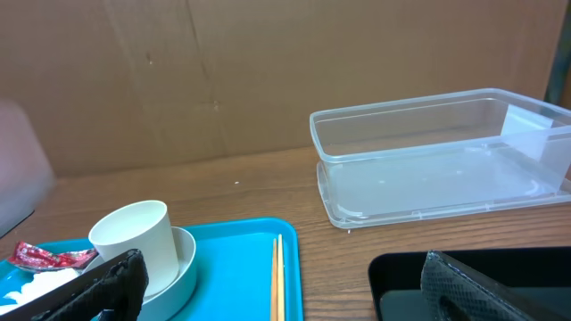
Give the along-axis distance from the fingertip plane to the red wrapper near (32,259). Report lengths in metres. Looks like 0.207 m.
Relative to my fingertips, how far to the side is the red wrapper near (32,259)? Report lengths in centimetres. 32.3 cm to the left, roughly.
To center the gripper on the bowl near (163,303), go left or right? Looks like left.
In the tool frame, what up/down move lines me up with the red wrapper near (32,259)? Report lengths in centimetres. Go 19.8 cm down.
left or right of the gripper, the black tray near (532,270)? I'm going with right.
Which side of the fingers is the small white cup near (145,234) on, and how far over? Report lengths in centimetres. It's 13.2 cm to the left.
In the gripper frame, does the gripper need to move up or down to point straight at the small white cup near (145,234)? The gripper should go down.
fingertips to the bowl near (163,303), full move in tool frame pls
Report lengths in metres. In the tool frame, the offset from the fingertips to the bowl near (163,303) is 0.112 m to the left, 0.164 m down and 0.116 m forward.
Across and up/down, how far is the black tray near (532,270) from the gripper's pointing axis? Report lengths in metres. It's 0.221 m to the right and 0.125 m down.
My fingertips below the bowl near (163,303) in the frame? No.
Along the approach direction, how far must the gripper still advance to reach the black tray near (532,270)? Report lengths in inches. Close to 4.8 in.
